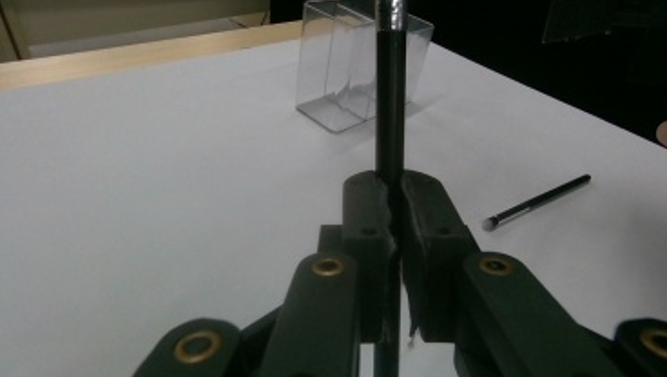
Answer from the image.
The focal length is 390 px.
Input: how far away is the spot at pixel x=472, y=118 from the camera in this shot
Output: 42.1 centimeters
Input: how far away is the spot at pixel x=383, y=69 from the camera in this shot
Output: 8.3 centimeters
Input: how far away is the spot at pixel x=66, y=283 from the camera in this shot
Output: 21.5 centimeters
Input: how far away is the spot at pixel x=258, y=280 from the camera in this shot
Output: 23.3 centimeters
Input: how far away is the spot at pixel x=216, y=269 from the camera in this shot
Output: 23.5 centimeters
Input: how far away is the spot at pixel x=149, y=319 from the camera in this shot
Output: 20.6 centimeters
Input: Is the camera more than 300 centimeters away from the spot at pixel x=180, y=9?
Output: nope
